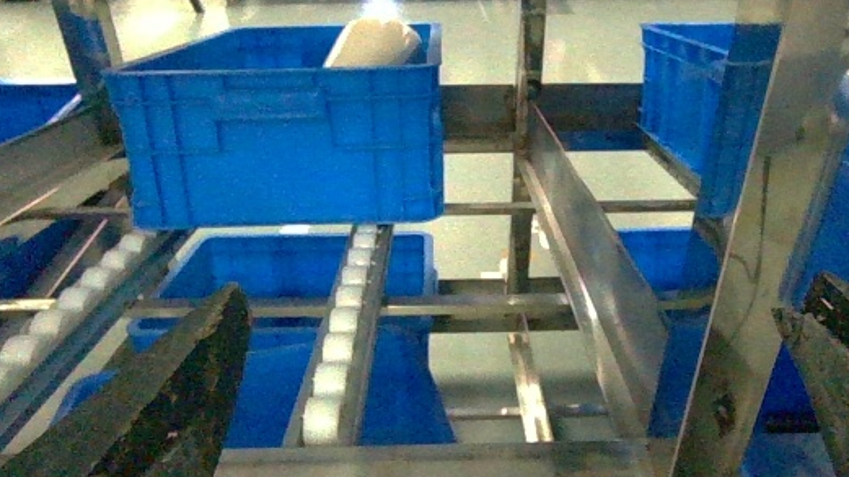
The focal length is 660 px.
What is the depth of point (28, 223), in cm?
80.9
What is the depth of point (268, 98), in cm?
61.4
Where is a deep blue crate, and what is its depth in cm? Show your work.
Pixel: (274, 126)
Edges: (124, 130), (442, 121)
Size in the image = √((442 − 124)² + (130 − 121)²) = 318 px
Actual size ≈ 30.2 cm
Depth = focal length × actual size / size in the image = 660 × 30.2 / 318 = 62.7 cm
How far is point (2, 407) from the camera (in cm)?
43.4
